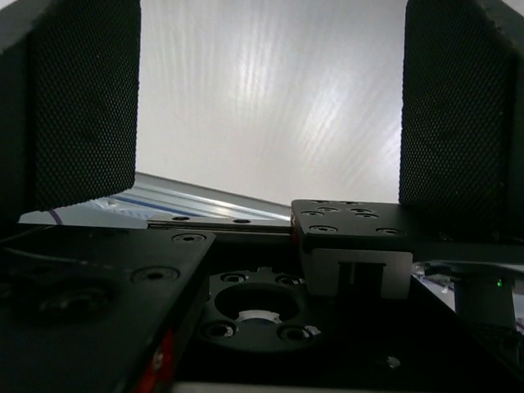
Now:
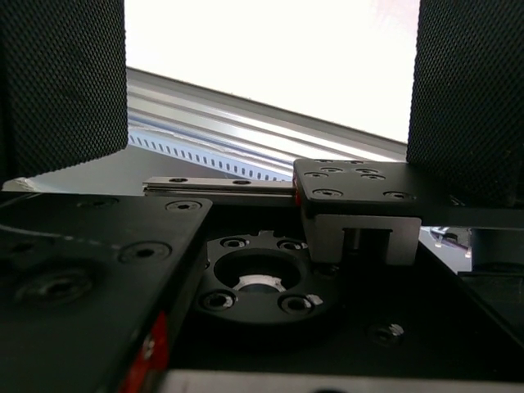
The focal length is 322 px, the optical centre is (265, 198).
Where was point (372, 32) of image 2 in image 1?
out of view
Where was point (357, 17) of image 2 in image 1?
out of view
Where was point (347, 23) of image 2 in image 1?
out of view
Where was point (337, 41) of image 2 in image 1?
out of view
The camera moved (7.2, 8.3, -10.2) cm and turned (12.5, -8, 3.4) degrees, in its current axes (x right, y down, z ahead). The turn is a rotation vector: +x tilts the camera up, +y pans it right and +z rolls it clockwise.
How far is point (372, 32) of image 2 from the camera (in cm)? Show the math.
Match in image 1: out of view, so can't triangulate
Depth ≈ 20.1 cm
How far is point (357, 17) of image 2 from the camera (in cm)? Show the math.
Match in image 1: out of view, so can't triangulate
Depth ≈ 20.1 cm
